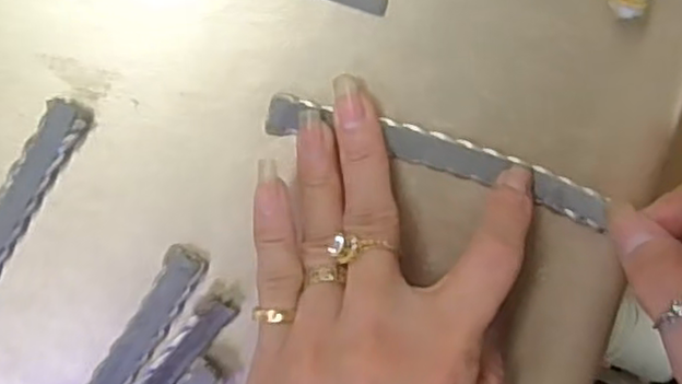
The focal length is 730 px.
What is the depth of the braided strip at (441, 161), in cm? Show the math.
Edge pixels: (269, 108), (608, 208)
Physical span ≈ 12.4 cm
Span in the image = √((608 − 269)² + (208 − 108)²) = 353 px
Distance = focal length × physical span / span in the image = 730 × 12.4 / 353 = 25.6 cm
